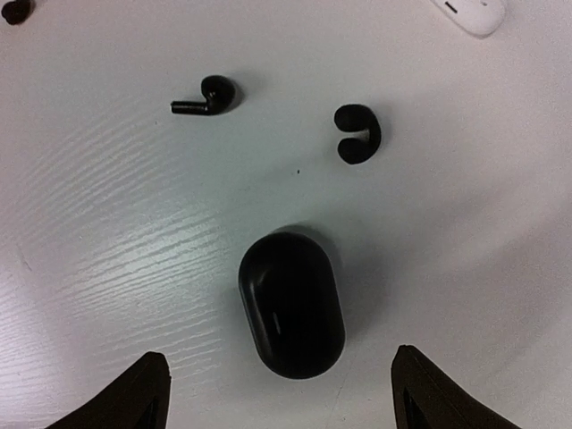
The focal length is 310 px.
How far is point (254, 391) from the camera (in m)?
0.141
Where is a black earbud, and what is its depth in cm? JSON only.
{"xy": [354, 118], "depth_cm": 13.0}
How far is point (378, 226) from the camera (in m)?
0.140
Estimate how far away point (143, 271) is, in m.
0.137
